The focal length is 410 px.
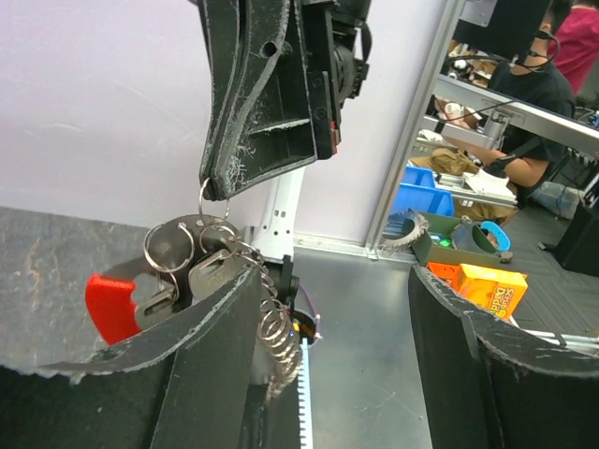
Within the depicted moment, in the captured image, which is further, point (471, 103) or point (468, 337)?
point (471, 103)

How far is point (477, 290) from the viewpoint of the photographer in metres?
0.76

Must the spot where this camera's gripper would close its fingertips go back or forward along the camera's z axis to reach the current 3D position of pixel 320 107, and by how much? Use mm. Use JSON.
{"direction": "forward", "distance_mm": 85}

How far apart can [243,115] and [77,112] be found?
0.73 metres

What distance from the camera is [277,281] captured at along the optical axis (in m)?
0.59

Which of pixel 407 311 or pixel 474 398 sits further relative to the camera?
pixel 407 311

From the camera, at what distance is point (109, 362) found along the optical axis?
70 millimetres

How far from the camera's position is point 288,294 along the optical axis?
1.953ft

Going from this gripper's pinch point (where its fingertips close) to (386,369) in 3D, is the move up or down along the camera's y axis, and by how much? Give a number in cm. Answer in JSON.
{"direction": "down", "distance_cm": 22.1}

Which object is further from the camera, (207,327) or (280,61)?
(280,61)

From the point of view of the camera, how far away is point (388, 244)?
97.2 cm

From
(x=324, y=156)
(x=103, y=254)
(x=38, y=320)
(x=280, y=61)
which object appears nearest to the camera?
(x=280, y=61)

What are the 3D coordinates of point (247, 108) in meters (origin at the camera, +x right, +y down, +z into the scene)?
(-0.024, -0.056, 0.198)

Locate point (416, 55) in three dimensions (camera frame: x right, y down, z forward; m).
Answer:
(0.226, -0.324, 0.755)

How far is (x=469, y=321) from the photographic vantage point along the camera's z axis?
8.9cm

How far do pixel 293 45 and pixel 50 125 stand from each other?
29.72 inches

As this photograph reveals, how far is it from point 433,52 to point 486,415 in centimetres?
79.2

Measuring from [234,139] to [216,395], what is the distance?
0.13 meters

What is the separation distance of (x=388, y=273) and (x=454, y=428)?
827mm

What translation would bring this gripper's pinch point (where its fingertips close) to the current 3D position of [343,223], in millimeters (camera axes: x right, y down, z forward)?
(92, -22, 792)

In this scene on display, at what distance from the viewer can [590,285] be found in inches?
102.19

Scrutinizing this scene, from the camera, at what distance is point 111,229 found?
0.84 metres

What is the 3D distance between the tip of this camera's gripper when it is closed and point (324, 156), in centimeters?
11.3

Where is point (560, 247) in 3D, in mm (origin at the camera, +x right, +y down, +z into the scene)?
(1960, 174, 2847)

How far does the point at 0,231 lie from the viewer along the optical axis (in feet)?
2.53

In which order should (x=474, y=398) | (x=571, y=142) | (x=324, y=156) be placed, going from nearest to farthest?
(x=474, y=398)
(x=324, y=156)
(x=571, y=142)

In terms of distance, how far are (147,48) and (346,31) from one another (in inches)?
22.49
